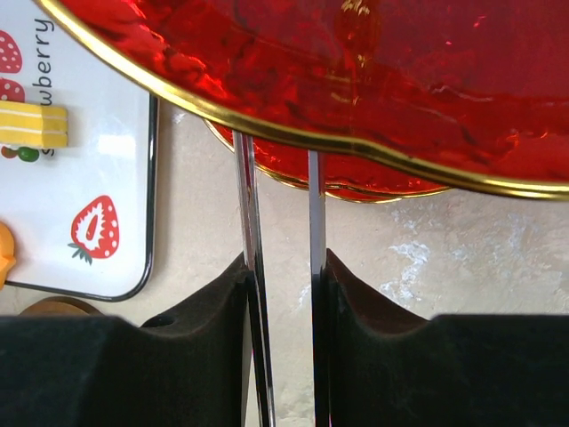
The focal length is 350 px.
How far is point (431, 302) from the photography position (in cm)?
30.0

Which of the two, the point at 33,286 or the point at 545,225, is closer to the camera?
the point at 545,225

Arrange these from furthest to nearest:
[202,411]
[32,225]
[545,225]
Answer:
1. [32,225]
2. [545,225]
3. [202,411]

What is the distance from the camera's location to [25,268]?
1.056ft

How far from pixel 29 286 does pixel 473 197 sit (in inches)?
15.54

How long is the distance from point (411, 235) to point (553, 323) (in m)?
0.265

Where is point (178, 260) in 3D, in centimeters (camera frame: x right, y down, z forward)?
(-10.1, 3.8, 31.5)

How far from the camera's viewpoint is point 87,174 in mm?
301

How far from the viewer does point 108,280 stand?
0.318 meters

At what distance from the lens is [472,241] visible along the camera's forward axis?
0.284 m

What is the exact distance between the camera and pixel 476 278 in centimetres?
29.1

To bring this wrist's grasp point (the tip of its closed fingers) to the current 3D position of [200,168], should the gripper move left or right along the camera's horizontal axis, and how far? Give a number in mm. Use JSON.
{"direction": "left", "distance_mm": 74}

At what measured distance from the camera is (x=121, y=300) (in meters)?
0.308

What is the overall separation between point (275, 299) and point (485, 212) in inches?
7.51

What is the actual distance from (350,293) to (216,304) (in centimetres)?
3.5

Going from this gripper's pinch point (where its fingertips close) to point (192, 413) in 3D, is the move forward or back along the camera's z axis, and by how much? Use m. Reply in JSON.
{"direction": "back", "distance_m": 0.091}

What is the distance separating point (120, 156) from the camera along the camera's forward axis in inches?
11.56

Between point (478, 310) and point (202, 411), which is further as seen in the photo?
point (478, 310)

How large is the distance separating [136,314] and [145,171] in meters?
0.140

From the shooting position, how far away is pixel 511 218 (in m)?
0.277

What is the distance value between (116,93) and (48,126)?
0.189 feet

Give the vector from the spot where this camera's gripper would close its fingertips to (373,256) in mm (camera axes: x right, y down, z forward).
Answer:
(72, 17, 146)

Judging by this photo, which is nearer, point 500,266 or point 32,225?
point 500,266

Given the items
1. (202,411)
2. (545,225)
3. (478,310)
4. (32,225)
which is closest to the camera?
(202,411)

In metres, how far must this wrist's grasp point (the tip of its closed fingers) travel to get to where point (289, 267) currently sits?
0.158

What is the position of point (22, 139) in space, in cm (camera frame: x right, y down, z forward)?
(-21.0, -6.2, 27.1)

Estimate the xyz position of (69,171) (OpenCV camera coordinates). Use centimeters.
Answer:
(-19.3, -4.1, 30.2)
